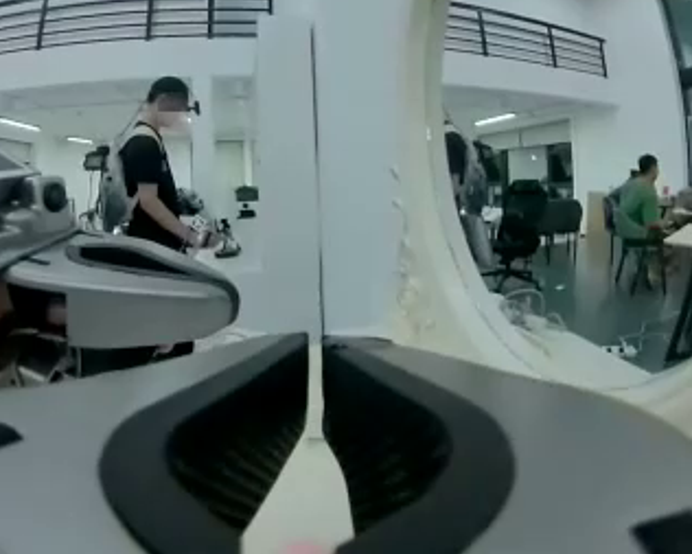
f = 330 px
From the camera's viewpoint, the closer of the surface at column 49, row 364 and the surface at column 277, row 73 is the surface at column 49, row 364.
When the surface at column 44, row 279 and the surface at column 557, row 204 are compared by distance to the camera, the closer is the surface at column 44, row 279.
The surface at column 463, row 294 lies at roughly 45.6 centimeters from the camera.
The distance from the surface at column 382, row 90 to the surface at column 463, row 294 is 39.4 centimeters.
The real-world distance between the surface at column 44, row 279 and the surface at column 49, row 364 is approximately 5.4 centimeters.
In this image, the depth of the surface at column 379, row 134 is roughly 59.2 centimeters.
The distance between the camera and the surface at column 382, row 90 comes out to 55.5 centimeters.
